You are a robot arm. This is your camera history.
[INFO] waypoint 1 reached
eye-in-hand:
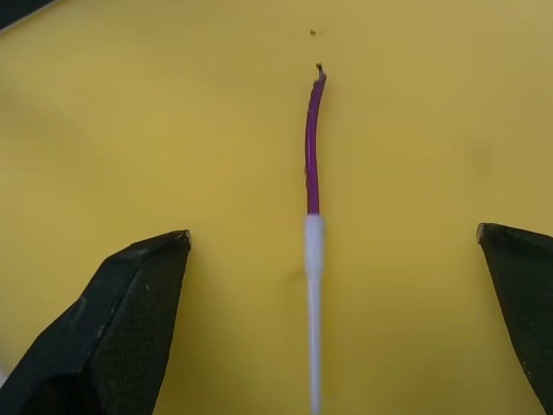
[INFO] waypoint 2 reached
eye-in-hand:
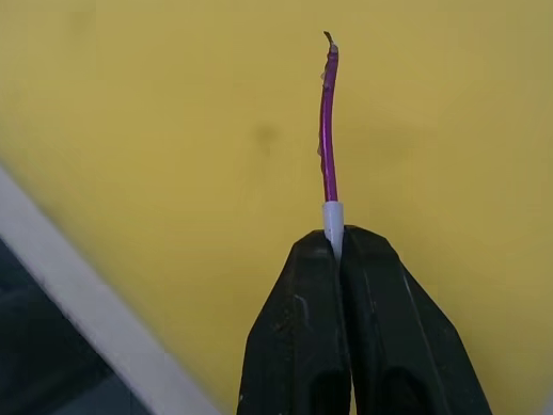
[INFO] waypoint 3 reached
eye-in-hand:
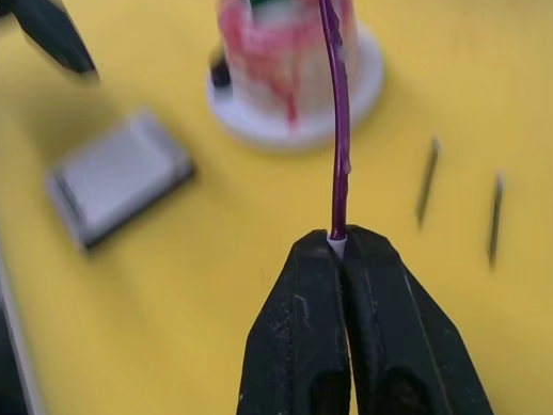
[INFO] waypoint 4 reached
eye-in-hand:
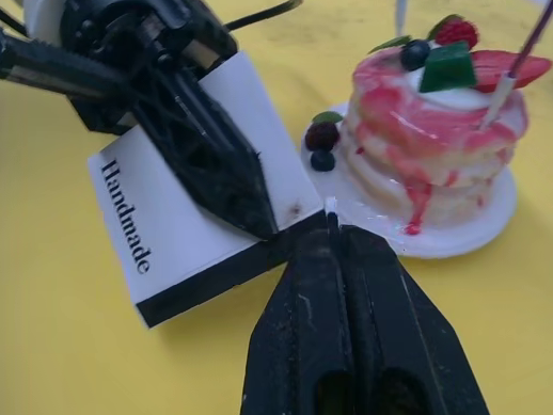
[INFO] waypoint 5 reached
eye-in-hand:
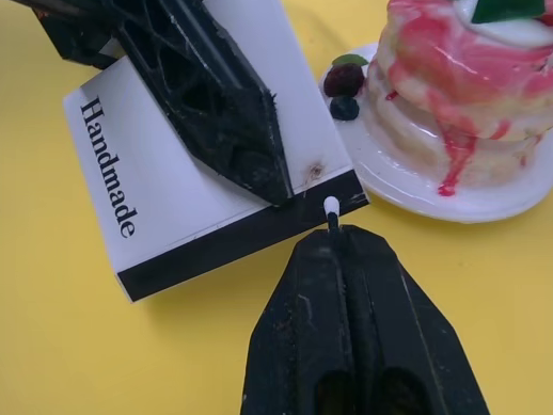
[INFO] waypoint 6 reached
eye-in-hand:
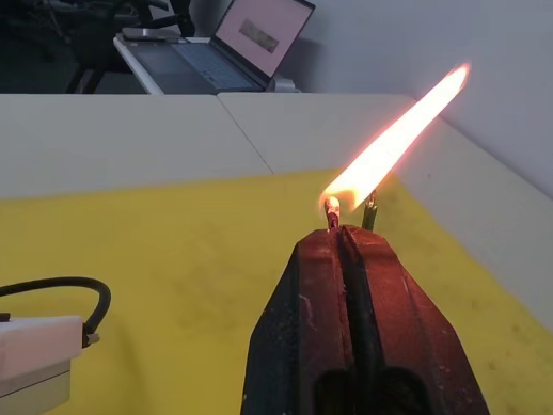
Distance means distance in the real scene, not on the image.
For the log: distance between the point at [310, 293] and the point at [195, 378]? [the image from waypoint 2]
Around 0.078 metres.
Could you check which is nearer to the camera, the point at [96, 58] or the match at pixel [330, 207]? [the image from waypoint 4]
The match at pixel [330, 207] sits closer.
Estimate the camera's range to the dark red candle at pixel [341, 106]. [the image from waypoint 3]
Depth: 0.096 metres.
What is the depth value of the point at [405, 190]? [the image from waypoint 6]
0.483 metres or so.
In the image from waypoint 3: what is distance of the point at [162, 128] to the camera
About 0.285 metres from the camera.
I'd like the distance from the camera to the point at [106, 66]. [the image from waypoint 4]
About 0.137 metres.
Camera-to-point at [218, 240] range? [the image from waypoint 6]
Maybe 0.343 metres.
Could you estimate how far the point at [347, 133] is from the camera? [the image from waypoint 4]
0.216 metres or so.
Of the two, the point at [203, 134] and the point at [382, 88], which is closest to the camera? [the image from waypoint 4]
I'd say the point at [203, 134].
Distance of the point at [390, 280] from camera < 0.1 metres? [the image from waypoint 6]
Yep.
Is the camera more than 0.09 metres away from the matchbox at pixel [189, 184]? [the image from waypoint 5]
Yep.
